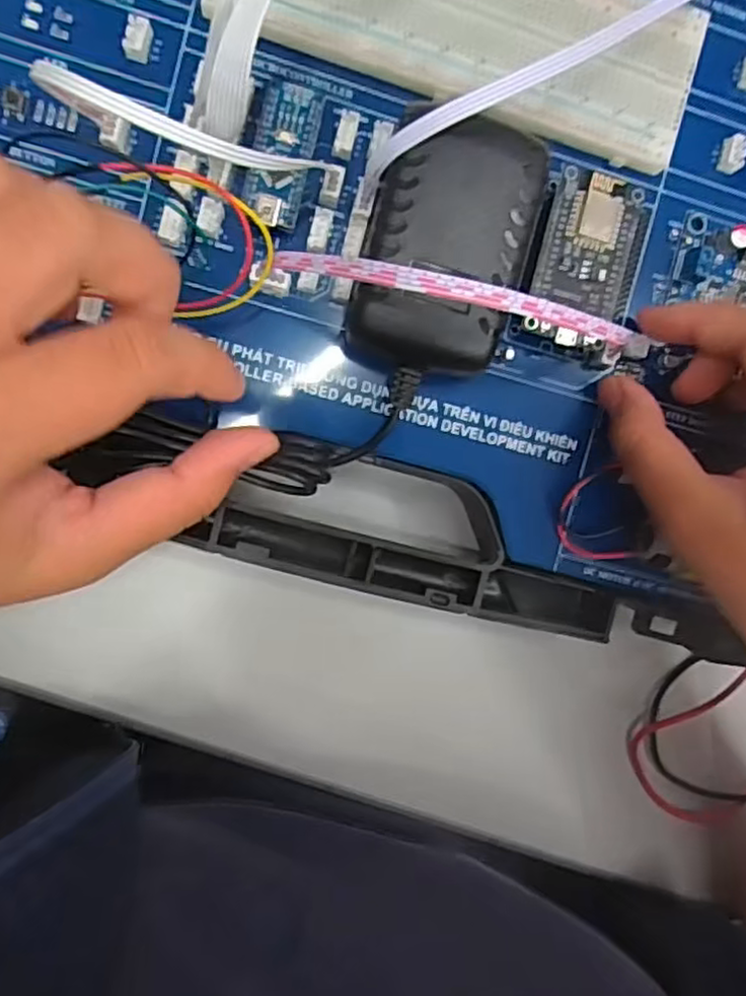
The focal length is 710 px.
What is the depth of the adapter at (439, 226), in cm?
22.7
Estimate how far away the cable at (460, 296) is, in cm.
19.3
